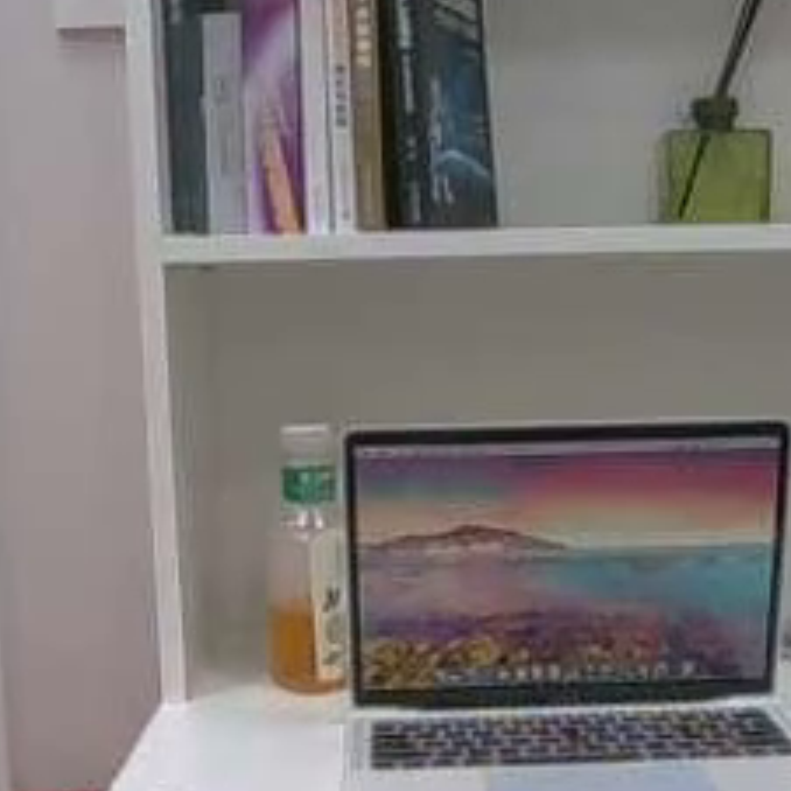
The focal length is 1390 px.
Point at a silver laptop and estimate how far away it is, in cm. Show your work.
Position in the image: (565, 586)
Edges: (353, 634), (773, 623)
Size in pixels = sqrt((773 - 353)^2 + (634 - 623)^2) = 420 px
True size: about 29.2 cm
Depth = focal length * true size / size in pixels = 1390 * 29.2 / 420 = 96.6 cm
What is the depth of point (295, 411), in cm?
124.5
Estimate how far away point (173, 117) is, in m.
1.025
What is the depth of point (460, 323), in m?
1.239
